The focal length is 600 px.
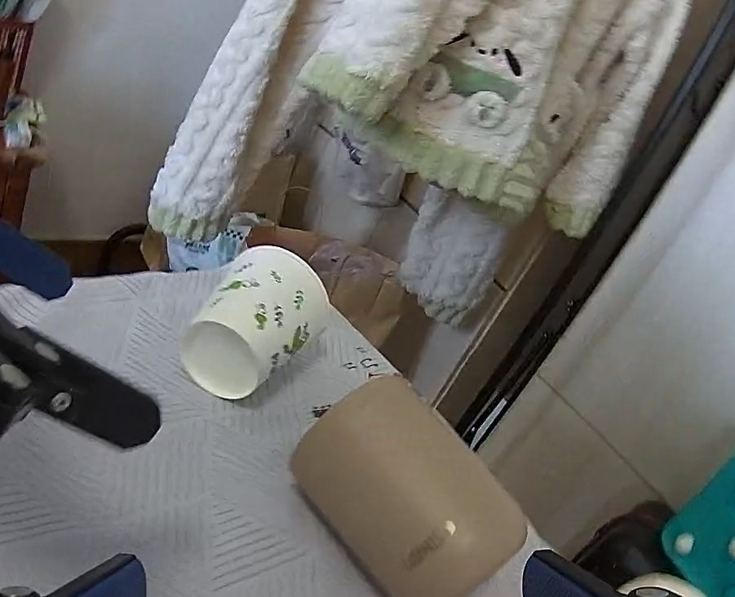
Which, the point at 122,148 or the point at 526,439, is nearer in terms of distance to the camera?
the point at 526,439

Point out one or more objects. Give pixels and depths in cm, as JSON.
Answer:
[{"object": "tan cup", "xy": [409, 498], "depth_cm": 25.3}, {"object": "white cup", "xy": [258, 335], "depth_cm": 32.6}]

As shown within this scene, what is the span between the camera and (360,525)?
26.3 cm

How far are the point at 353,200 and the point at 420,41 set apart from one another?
2.601ft

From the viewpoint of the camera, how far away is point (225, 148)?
0.91m

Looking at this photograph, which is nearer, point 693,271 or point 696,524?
point 696,524

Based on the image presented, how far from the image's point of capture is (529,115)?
0.71 m

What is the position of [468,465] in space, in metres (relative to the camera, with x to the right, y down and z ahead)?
(0.047, 0.076, 0.270)

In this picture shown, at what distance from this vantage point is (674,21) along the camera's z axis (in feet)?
2.48

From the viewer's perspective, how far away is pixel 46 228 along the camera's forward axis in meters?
1.37

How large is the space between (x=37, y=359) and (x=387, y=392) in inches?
7.13

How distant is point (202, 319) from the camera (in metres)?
0.32

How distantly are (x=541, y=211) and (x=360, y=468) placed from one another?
91.2 centimetres

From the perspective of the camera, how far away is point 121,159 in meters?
1.40

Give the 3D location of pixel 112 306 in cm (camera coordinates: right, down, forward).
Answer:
(-16.0, 0.0, 36.3)

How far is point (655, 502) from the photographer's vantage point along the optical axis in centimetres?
83.9

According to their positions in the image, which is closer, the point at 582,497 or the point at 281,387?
the point at 281,387

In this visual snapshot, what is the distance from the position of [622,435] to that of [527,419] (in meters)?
0.18
